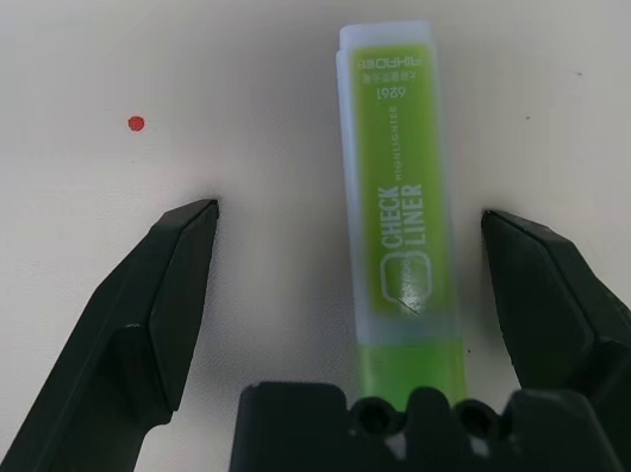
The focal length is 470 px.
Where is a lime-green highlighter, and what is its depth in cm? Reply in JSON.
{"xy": [399, 202], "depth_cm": 10.6}
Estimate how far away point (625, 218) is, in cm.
11.8
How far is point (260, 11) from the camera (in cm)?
12.4
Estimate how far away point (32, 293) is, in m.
0.123
